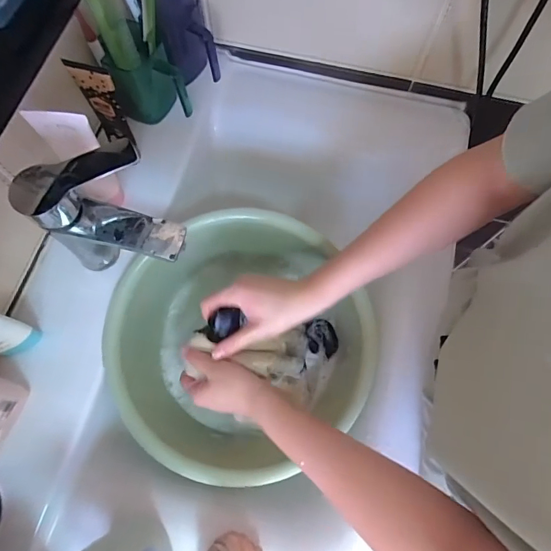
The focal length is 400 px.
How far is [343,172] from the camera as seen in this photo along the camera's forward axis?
2.025ft

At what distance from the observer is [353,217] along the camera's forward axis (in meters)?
0.640

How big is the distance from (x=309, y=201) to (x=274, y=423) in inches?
14.61

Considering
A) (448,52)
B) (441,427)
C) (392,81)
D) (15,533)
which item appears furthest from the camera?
(392,81)

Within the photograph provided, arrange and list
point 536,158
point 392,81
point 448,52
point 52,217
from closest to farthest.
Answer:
point 536,158 < point 52,217 < point 448,52 < point 392,81

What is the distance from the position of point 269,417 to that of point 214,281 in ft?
0.904

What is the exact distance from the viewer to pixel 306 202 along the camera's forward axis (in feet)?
2.092

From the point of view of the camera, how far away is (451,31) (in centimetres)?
50.2

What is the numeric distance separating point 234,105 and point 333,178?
0.182 metres

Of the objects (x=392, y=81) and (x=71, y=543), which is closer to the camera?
(x=71, y=543)

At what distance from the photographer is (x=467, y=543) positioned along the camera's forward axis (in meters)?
0.295

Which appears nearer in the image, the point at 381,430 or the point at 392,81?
the point at 381,430

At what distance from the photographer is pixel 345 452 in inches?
14.10

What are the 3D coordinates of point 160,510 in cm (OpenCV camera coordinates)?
(-12.3, 25.1, 42.9)

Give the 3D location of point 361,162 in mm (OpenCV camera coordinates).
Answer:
(131, -172, 608)

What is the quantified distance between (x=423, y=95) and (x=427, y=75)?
0.101 feet

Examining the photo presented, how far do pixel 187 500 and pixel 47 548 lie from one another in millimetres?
145

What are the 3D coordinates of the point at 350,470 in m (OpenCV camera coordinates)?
(0.065, 0.168, 0.346)

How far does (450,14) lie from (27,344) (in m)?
0.626

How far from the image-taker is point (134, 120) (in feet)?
1.830

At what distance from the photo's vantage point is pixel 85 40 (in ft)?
1.515

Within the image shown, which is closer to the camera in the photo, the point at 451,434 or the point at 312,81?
the point at 451,434

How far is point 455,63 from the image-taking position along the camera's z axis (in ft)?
1.767
